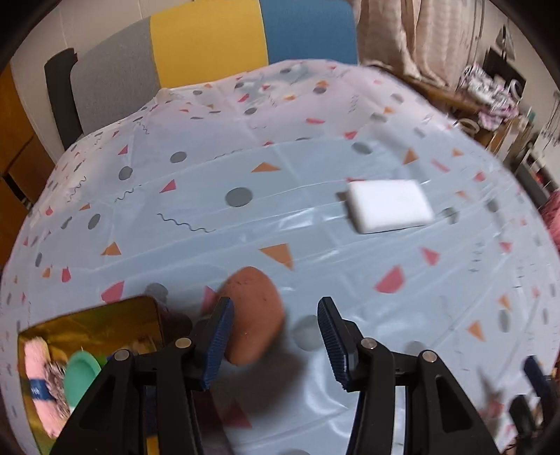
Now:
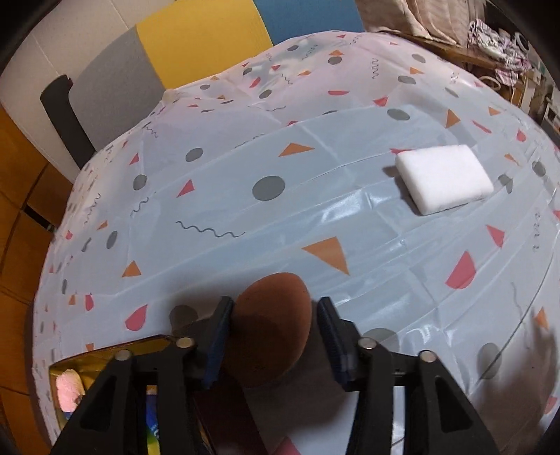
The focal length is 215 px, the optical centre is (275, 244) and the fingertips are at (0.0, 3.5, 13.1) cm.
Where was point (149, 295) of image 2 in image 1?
[127, 273]
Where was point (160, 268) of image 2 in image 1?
[139, 250]
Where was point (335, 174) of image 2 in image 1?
[295, 193]
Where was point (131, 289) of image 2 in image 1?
[110, 266]
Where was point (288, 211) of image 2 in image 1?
[252, 217]
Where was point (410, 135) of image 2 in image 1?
[367, 168]
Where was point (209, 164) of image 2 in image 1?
[191, 168]
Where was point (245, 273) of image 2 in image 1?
[210, 261]
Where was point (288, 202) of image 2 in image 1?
[253, 210]
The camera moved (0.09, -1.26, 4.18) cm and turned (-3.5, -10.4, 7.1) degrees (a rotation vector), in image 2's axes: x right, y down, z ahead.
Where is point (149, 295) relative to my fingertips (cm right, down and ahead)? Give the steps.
Match in image 1: (127, 273)
Lens distortion: too large to triangulate
Depth by eye ≈ 17.0 cm
Right of the camera ≈ -11.6 cm
Down from the camera ≈ 4.7 cm
Offset = (right, down, depth) - fingertips = (-11.6, 4.7, 17.0) - (0.0, 3.5, 13.1) = (-11.6, 1.2, 3.9) cm
Between the fingers? no
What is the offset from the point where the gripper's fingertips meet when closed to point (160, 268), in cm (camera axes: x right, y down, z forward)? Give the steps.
Match in image 1: (139, 250)
Lens distortion: too large to triangulate
Depth by eye ≈ 18.2 cm
Right of the camera ≈ -10.8 cm
Down from the camera ≈ 2.2 cm
Offset = (right, down, depth) - fingertips = (-10.8, 2.2, 18.2) - (0.0, 3.5, 13.1) = (-10.8, -1.3, 5.1) cm
Between the fingers? no
